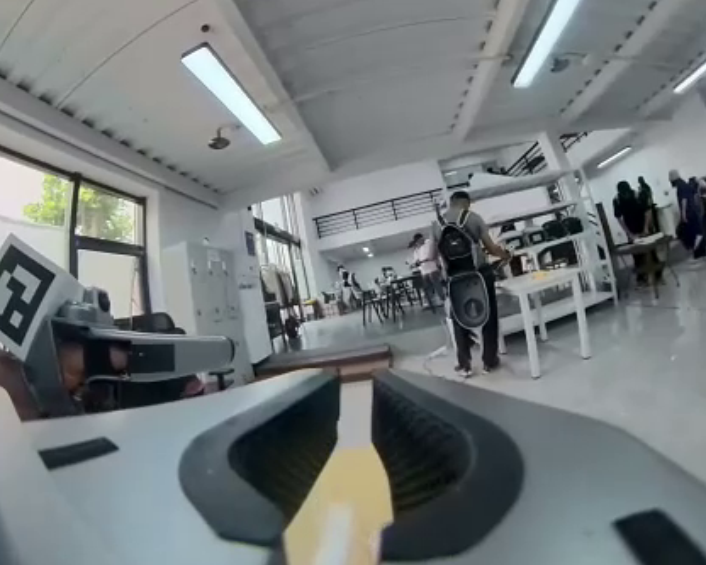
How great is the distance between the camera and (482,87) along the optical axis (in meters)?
1.99

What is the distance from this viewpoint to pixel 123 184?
7.152 ft

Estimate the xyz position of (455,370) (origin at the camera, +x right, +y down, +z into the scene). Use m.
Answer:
(1.004, 0.887, 2.415)

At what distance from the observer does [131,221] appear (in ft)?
8.31

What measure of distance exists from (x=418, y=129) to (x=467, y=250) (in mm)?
2049

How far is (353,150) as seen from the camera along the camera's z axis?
128.71 inches

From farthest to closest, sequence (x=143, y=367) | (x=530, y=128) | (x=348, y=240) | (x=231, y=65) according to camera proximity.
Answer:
(x=348, y=240), (x=530, y=128), (x=231, y=65), (x=143, y=367)

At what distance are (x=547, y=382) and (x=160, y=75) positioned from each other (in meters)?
3.85

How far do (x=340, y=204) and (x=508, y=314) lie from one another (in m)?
3.30

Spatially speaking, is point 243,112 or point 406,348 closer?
point 243,112

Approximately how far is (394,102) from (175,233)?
309.7 cm

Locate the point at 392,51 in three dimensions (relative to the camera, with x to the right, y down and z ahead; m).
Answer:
(0.351, -1.947, 1.640)

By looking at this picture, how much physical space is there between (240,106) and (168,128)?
1.13 m

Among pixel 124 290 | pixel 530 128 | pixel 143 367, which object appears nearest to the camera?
pixel 143 367

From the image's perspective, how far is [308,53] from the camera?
153.4 centimetres

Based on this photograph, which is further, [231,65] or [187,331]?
[187,331]

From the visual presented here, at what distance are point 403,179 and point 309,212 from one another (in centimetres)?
183.9

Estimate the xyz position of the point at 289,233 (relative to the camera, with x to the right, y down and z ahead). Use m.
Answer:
(-1.189, -0.904, 4.608)

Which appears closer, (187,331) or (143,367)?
(143,367)

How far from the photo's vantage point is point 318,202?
4583 mm

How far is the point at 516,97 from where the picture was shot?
94.29 inches

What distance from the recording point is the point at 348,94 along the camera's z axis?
6.975 ft

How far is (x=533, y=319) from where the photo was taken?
2.74m
